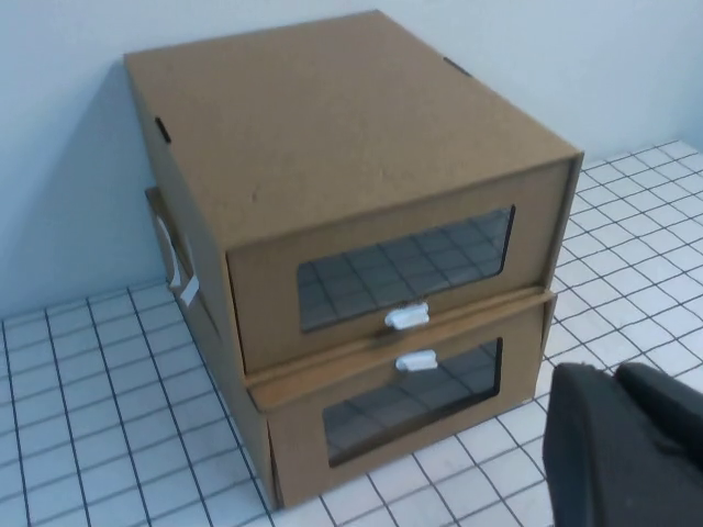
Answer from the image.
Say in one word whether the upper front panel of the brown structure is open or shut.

Shut

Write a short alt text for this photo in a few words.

Cardboard cabinet on a grid-patterned floor

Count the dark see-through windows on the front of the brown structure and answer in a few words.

Two windows

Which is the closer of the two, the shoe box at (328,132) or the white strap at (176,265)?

shoe box

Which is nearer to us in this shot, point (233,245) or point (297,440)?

point (233,245)

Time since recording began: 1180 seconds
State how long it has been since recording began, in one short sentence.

It has been 1180 seconds since recording began.

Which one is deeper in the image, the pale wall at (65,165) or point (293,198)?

pale wall at (65,165)

